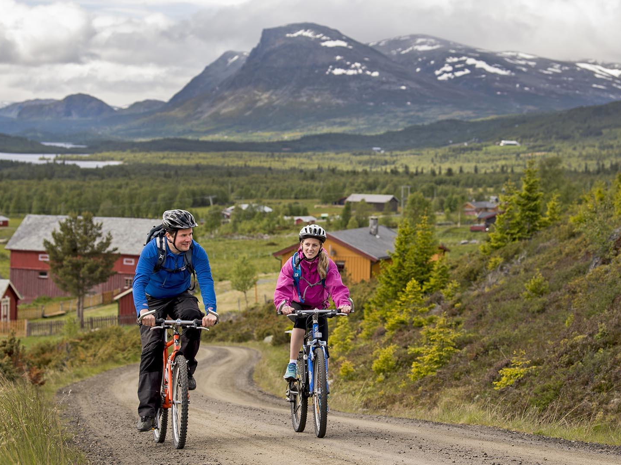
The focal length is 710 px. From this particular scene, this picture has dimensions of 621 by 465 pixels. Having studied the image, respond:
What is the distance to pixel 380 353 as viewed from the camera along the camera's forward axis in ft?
66.6

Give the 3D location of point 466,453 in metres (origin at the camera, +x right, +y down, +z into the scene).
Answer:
(1.71, 2.42, 7.78)

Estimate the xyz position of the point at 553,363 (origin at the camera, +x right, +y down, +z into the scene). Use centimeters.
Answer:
(481, 260, 1405)

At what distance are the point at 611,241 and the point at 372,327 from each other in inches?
413

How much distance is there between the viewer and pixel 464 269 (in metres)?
29.6

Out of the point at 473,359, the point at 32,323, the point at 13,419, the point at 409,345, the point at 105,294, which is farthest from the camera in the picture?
the point at 105,294

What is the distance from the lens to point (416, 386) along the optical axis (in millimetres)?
17174

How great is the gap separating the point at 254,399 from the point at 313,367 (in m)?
7.84

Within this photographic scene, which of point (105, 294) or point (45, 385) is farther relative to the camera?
point (105, 294)

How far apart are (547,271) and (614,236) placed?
3.00m

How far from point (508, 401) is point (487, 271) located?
15059 mm

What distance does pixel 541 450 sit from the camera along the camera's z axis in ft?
26.4

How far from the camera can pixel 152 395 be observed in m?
8.57

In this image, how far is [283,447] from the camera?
26.8 ft

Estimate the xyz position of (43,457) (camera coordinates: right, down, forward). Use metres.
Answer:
(-2.62, 2.22, 7.02)

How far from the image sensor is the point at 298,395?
30.8 feet

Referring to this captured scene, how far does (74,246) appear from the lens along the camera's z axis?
55163 mm

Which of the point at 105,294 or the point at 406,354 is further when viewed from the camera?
the point at 105,294

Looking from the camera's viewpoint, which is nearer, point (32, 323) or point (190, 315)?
point (190, 315)

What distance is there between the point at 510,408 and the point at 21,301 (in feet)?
218

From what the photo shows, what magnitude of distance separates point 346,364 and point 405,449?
505 inches

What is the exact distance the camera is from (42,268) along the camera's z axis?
71648 mm

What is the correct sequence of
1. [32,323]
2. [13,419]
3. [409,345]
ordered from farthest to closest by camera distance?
[32,323] > [409,345] > [13,419]
